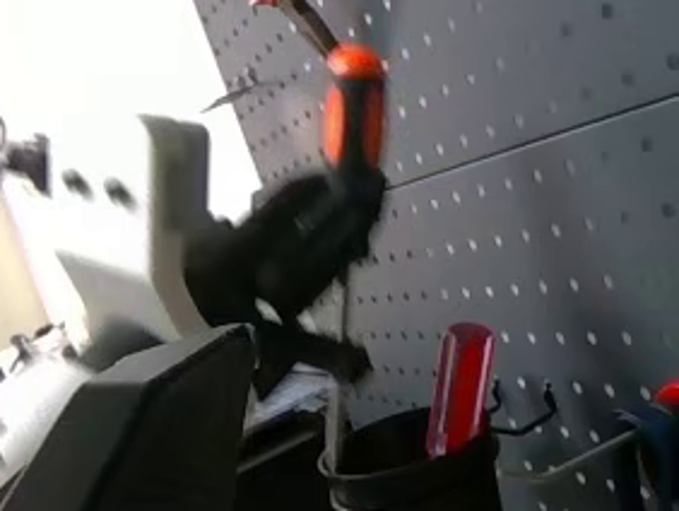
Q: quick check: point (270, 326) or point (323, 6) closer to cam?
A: point (270, 326)
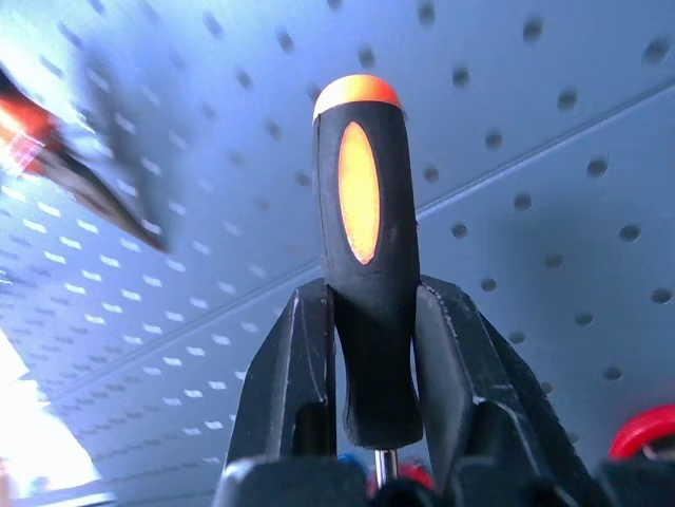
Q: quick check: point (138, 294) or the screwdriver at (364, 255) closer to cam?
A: the screwdriver at (364, 255)
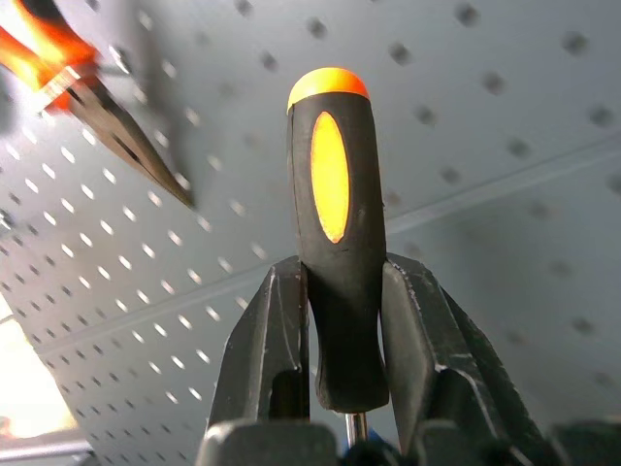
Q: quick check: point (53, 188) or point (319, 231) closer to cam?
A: point (319, 231)
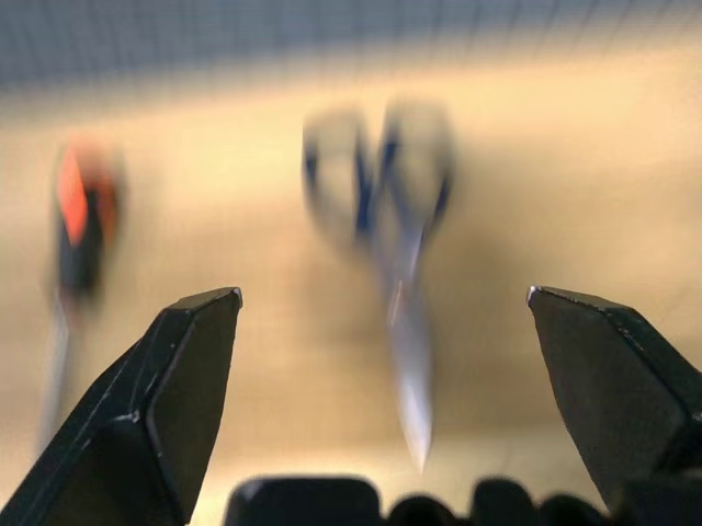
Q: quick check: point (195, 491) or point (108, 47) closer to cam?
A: point (195, 491)
